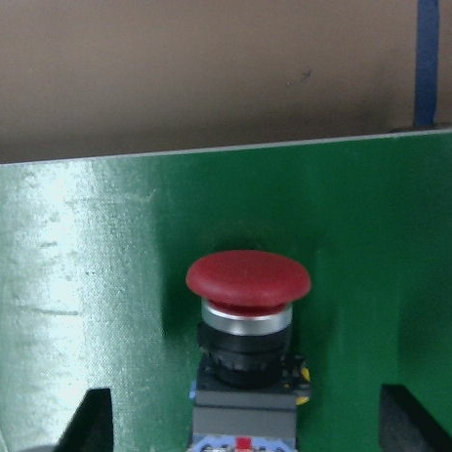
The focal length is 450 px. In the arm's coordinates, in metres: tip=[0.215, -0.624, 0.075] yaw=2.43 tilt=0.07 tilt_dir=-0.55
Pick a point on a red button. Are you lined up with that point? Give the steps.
Red button: pixel (241, 280)
Spot straight below the gripper: (243, 397)
Gap right in the picture ≈ 0.000 m
Gap up in the picture ≈ 0.043 m
Picture right, in the arm's axes = (cos(yaw), sin(yaw)) = (cos(2.43), sin(2.43)) = (-0.757, 0.653)
Picture up, in the arm's axes = (-sin(yaw), cos(yaw)) = (-0.653, -0.757)
Move = gap right · picture right + gap up · picture up = 0.000 · (-0.757, 0.653) + 0.043 · (-0.653, -0.757) = (-0.028, -0.033) m
Target = tip + move = (0.215, -0.624) + (-0.028, -0.033) = (0.187, -0.657) m
Distance to move = √((-0.028)² + (-0.033)²) = 0.043 m
Lined up (within 0.02 m)? 0.043 ≥ 0.02, so no
